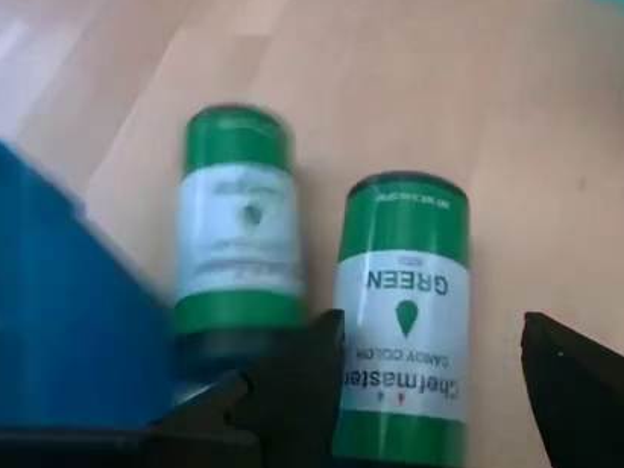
the small green-capped bottle at x=401, y=310 distance from lens: 10.1 cm
TCP lateral offset to the small green-capped bottle at x=401, y=310: Left by 0.7 cm
